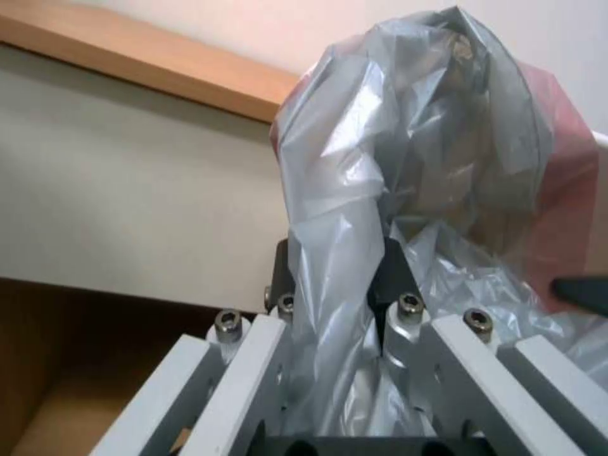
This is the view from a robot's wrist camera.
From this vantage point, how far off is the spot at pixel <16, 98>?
Maybe 0.217 m.
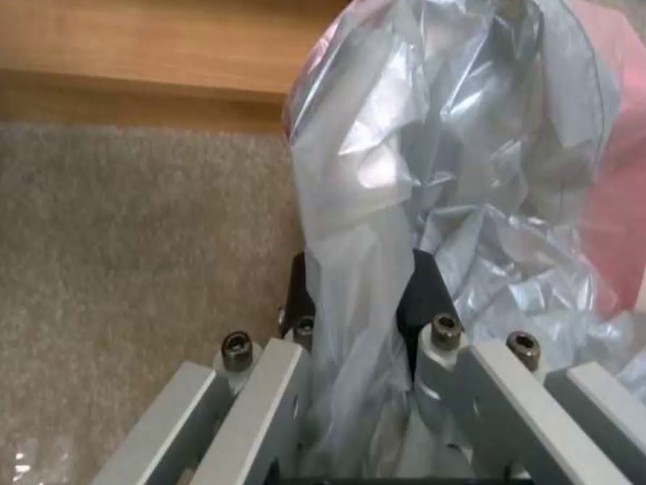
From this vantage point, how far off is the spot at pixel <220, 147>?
Maybe 0.387 m.
